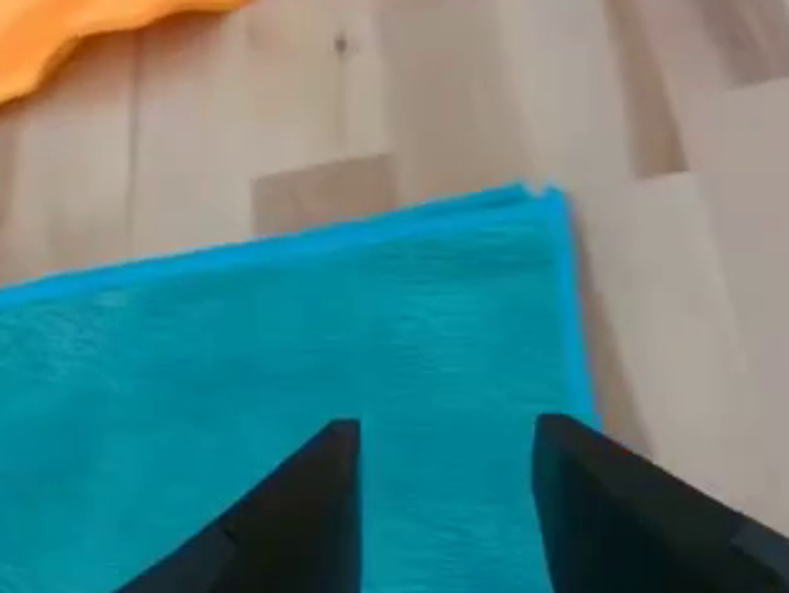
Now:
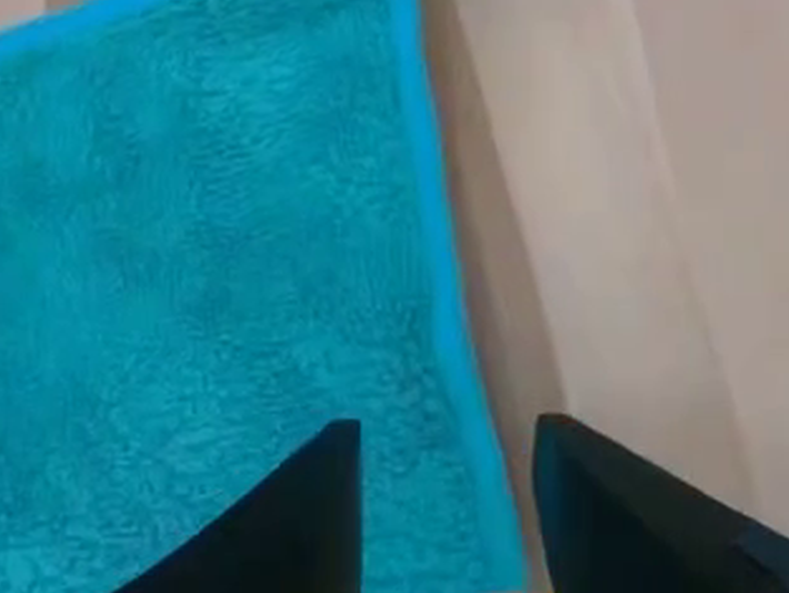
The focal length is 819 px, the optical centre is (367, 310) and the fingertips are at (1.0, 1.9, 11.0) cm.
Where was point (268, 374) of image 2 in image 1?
[449, 543]
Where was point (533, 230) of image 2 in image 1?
[659, 448]
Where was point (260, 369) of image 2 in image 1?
[442, 539]
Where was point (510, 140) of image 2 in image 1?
[638, 378]
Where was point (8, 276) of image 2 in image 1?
[213, 443]
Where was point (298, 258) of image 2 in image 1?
[476, 453]
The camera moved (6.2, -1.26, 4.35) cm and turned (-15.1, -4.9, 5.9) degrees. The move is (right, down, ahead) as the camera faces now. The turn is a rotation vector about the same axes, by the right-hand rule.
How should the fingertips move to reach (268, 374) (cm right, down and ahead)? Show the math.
In image 1: (449, 543)
Lens distortion: small
Without the rotation = (449, 543) rotated by (15.1, 4.9, -5.9) degrees = (529, 310)
Parallax in x = 529 - 268 = 261 px
Pixels from centre = 529 - 367 = 162 px
Depth = (focal length · move right - pixels from centre · move ahead) / parallax = (819 · 6.2 - 162 · 4.35) / 261 = (5077.8 - 704.7) / 261 = 4373.1 / 261 = 16.8 cm
Right of the camera = (x - centre x) · depth / focal length = (268 - 367) · 16.8 / 819 = -2.0 cm
Down from the camera = (y - centre y) · depth / focal length = (374 - 310) · 16.8 / 819 = 1.3 cm
From the fingertips = (right, down, depth) - fingertips = (-2.0, 1.3, 16.8) - (1.0, 1.9, 11.0) = (-3.0, -0.6, 5.8) cm
Would closing now pinch that exact spot? no
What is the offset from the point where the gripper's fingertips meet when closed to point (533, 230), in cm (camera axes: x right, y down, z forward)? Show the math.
In image 1: (659, 448)
Lens distortion: small
Without the rotation = (659, 448) rotated by (15.1, 4.9, -5.9) degrees = (741, 196)
Parallax in x = 741 - 533 = 208 px
Pixels from centre = 741 - 367 = 374 px
Depth = (focal length · move right - pixels from centre · move ahead) / parallax = (819 · 6.2 - 374 · 4.35) / 208 = (5077.8 - 1626.9) / 208 = 3450.9 / 208 = 16.6 cm
Right of the camera = (x - centre x) · depth / focal length = (533 - 367) · 16.6 / 819 = 3.4 cm
Down from the camera = (y - centre y) · depth / focal length = (230 - 310) · 16.6 / 819 = -1.6 cm
From the fingertips = (right, down, depth) - fingertips = (3.4, -1.6, 16.6) - (1.0, 1.9, 11.0) = (2.4, -3.5, 5.6) cm
Would closing now pinch that exact spot? no
